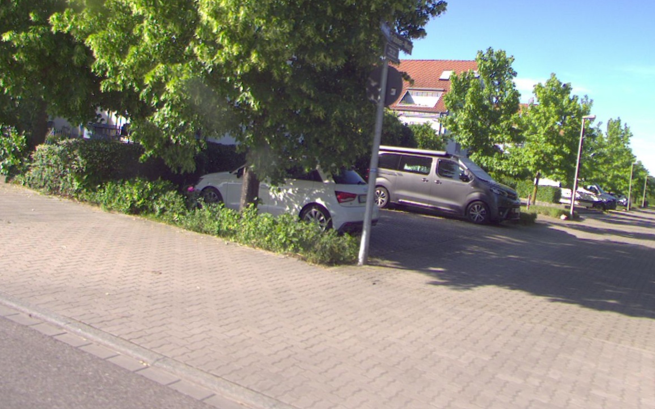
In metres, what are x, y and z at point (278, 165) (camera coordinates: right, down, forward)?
(-0.77, -0.61, 8.91)

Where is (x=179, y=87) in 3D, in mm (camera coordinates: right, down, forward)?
(-1895, -1447, 7106)

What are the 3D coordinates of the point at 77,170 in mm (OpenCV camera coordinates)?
(-4923, -654, 11046)

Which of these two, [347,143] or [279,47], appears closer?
[279,47]

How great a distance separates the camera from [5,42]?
33.9 feet

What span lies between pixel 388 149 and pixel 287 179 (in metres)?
8.18

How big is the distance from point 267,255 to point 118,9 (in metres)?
4.29

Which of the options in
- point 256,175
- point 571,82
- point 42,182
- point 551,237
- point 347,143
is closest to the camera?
point 347,143

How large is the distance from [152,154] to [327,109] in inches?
151

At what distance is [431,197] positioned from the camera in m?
17.1

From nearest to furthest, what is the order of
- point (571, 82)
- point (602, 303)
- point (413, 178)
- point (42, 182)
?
1. point (602, 303)
2. point (42, 182)
3. point (413, 178)
4. point (571, 82)

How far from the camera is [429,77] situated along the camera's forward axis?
5587 centimetres

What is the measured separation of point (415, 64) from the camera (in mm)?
58524

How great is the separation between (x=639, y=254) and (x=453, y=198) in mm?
5091

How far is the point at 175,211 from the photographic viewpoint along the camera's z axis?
9696 mm

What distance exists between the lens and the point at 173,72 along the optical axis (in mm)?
7409

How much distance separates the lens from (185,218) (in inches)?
377

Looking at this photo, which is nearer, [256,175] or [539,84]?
[256,175]

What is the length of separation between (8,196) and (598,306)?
10.1 meters

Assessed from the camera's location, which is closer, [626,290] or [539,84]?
[626,290]

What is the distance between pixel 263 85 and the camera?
7.77 meters

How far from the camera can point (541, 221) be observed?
71.2ft

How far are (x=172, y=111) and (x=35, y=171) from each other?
4.75 metres
